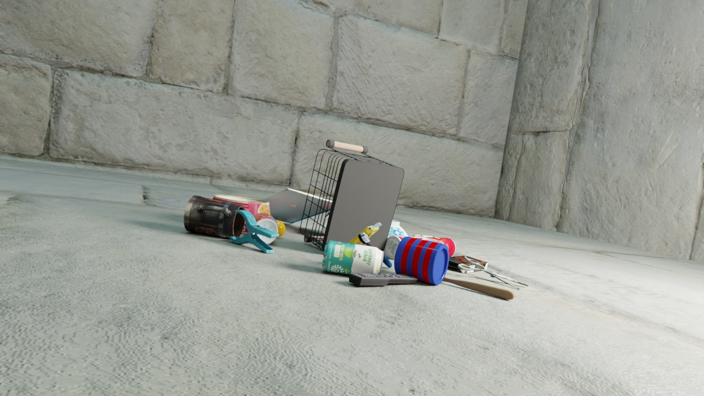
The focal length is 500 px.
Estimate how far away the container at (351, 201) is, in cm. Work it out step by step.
Edge pixels: (347, 143), (322, 249)
Physical size across the view ≈ 24.4 cm
Size in the image = √((347 - 322)² + (249 - 143)²) = 109 px
Distance from the camera = focal length · physical size / size in the image = 500 · 24.4 / 109 = 111.9 cm
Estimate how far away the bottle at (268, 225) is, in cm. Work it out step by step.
Edge pixels: (264, 213), (270, 243)
Physical size across the view ≈ 7.0 cm
Size in the image = √((270 - 264)² + (243 - 213)²) = 31 px
Distance from the camera = focal length · physical size / size in the image = 500 · 7.0 / 31 = 112.9 cm
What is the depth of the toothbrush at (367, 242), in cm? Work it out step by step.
Edge pixels: (358, 234), (392, 265)
Physical size across the view ≈ 8.5 cm
Size in the image = √((392 - 358)² + (265 - 234)²) = 46 px
Distance from the camera = focal length · physical size / size in the image = 500 · 8.5 / 46 = 92.4 cm
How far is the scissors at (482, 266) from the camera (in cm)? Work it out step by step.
Edge pixels: (449, 261), (528, 284)
Physical size across the view ≈ 17.0 cm
Size in the image = √((528 - 449)² + (284 - 261)²) = 82 px
Distance from the camera = focal length · physical size / size in the image = 500 · 17.0 / 82 = 103.7 cm
